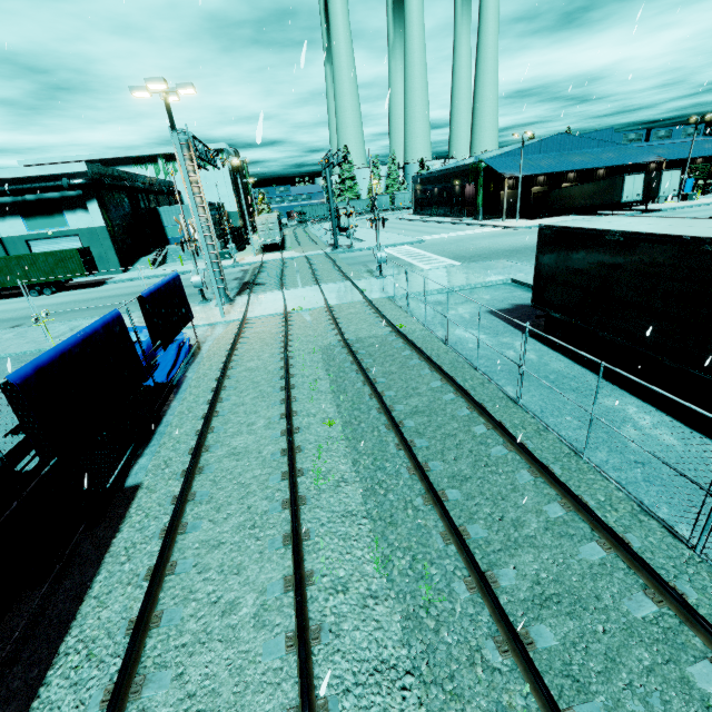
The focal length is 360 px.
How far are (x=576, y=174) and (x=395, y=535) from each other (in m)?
65.3

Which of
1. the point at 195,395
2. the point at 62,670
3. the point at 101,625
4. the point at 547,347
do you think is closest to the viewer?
the point at 62,670

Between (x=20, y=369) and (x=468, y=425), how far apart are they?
838cm

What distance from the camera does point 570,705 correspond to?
366cm

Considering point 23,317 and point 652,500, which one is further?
point 23,317

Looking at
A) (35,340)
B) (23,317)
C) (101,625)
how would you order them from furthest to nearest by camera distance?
1. (23,317)
2. (35,340)
3. (101,625)

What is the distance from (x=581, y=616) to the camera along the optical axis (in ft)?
14.4

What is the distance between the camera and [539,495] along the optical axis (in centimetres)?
612

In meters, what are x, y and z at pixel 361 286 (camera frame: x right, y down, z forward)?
(0.31, -4.25, 21.78)

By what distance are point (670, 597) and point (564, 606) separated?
48.9 inches

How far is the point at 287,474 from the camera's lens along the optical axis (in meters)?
7.11

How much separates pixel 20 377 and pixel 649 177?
56.8m

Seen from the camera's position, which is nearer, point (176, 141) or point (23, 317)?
point (176, 141)

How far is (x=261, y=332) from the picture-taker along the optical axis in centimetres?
1584

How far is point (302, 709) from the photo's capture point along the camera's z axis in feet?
12.1

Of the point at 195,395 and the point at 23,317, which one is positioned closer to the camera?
the point at 195,395

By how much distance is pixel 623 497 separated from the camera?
19.7ft

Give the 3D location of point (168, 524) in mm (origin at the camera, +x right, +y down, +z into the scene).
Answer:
(-3190, 2868, 6059)

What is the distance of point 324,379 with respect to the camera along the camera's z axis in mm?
11086

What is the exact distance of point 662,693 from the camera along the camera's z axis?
3.69 meters

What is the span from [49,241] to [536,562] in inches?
1935

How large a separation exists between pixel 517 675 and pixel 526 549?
5.48ft

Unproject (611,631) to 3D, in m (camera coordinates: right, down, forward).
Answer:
(3.03, 3.27, 4.23)
